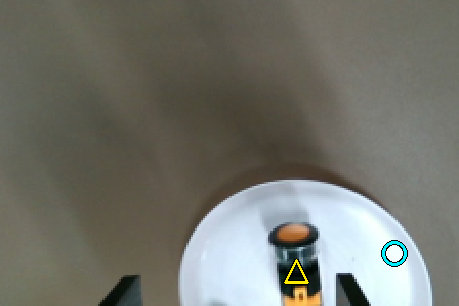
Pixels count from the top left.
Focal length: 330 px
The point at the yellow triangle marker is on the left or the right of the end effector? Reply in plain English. Right, I think.
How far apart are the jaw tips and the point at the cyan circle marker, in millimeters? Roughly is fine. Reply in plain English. Looks like 129 millimeters.
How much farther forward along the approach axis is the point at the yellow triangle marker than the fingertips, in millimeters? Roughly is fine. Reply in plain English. 55 millimeters forward.
